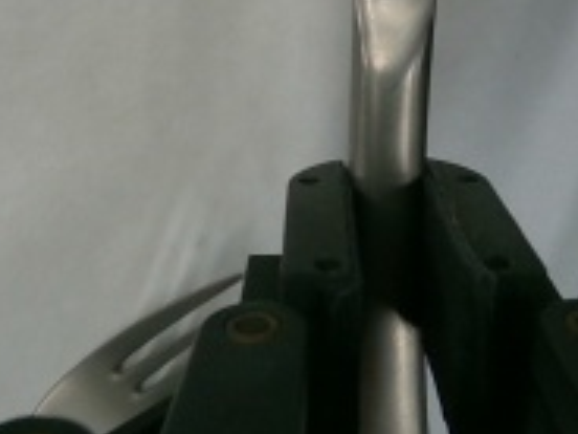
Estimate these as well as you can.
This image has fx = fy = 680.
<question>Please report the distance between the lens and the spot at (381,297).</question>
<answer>It's about 0.091 m away.</answer>
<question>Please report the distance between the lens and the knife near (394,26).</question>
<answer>It's about 0.088 m away.</answer>
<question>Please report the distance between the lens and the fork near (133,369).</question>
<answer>It's about 0.141 m away.</answer>
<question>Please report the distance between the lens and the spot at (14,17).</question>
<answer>It's about 0.131 m away.</answer>
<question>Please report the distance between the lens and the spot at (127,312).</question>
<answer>It's about 0.142 m away.</answer>
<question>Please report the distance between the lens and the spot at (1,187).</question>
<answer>It's about 0.135 m away.</answer>
